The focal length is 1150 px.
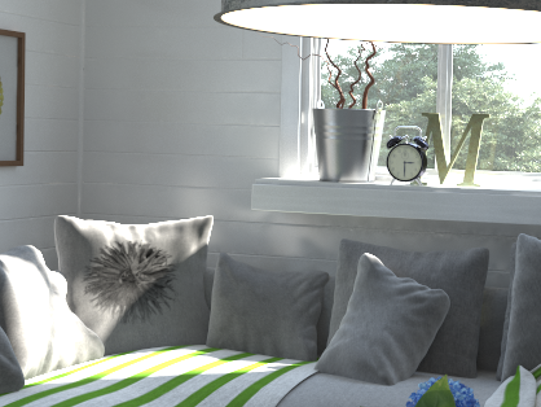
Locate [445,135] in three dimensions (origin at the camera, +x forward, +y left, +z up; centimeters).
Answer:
(494, -76, 30)

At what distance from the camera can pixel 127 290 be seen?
476 centimetres

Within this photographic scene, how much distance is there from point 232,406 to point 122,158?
1.91 metres

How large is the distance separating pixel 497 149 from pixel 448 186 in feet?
1.03

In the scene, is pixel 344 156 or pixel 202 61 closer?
pixel 344 156

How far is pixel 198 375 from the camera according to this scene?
13.8 ft

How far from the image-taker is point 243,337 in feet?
15.4

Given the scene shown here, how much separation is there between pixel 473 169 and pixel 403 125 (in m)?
0.44

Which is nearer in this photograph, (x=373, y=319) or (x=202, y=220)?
(x=373, y=319)

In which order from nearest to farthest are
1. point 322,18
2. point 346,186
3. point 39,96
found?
point 322,18 < point 346,186 < point 39,96

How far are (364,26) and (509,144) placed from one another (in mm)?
3027

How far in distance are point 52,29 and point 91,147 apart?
0.59 metres

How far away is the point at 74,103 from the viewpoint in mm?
5561

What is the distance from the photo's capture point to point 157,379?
163 inches

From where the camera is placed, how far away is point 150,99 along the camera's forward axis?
5.46m

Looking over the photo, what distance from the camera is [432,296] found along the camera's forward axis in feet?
14.1

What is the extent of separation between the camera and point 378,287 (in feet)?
14.4

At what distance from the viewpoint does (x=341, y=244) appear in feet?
15.4

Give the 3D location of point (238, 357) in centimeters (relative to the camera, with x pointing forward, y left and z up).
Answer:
(458, 12, -60)

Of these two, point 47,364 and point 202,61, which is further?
point 202,61

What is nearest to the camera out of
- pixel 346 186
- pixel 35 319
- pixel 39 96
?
pixel 35 319

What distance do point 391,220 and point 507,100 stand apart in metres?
0.73

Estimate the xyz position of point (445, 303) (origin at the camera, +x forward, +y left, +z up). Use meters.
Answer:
(4.31, -0.66, -0.38)
